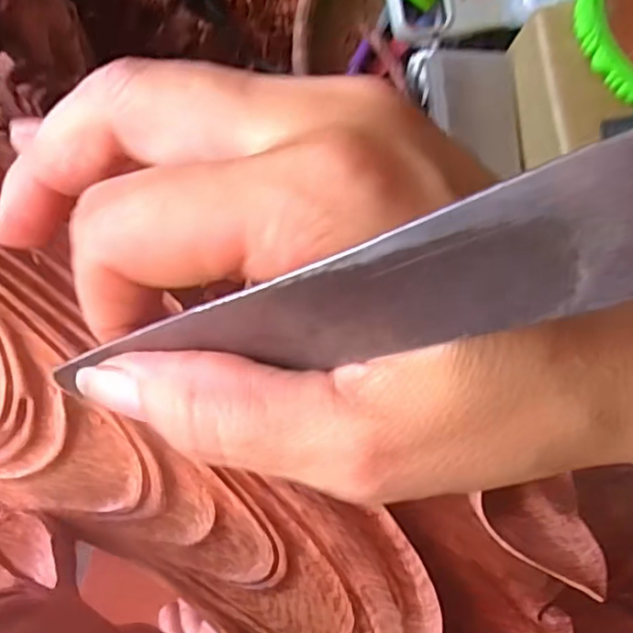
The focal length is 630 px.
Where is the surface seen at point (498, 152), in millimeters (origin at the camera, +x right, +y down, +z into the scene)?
(129, -113, 453)

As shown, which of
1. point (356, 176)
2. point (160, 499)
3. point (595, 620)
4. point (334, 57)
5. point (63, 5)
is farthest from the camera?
point (334, 57)

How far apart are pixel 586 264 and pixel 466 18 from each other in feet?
1.317

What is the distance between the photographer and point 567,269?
3.36 inches

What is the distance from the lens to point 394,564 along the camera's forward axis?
19.6 cm

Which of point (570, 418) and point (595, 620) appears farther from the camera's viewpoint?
point (595, 620)

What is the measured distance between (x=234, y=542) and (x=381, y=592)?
0.161 feet

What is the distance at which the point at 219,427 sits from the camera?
11.3cm

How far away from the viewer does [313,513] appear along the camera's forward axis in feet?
0.617

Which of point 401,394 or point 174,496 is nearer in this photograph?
point 401,394

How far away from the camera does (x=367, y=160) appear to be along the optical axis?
0.100 m

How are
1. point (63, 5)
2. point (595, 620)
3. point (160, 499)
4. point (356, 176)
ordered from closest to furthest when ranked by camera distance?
1. point (356, 176)
2. point (160, 499)
3. point (595, 620)
4. point (63, 5)

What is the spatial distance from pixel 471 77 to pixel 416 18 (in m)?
0.066

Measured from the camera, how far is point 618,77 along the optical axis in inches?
15.20

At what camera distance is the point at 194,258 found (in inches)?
4.24

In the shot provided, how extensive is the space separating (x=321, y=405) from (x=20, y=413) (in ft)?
0.331

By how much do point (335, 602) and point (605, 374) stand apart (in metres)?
0.126

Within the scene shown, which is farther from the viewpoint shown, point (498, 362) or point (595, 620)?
point (595, 620)

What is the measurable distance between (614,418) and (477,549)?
11.7 centimetres

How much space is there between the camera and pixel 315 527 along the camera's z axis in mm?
189

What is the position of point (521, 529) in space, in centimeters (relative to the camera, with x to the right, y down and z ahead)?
(7.1, 7.4, 20.9)

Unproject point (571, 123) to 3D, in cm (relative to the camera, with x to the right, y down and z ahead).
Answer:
(15.5, -11.5, 38.9)

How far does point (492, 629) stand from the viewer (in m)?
0.212
